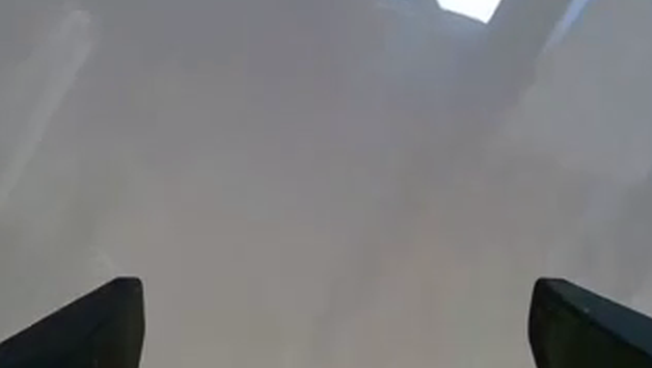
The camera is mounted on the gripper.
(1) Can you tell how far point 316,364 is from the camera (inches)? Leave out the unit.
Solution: 7.5
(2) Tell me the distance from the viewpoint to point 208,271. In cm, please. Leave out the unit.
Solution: 19.8
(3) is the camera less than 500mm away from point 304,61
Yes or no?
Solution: yes
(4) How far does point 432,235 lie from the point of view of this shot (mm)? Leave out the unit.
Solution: 239
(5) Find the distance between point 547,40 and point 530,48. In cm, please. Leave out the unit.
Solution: 1.8
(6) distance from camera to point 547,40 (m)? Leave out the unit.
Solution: 0.359
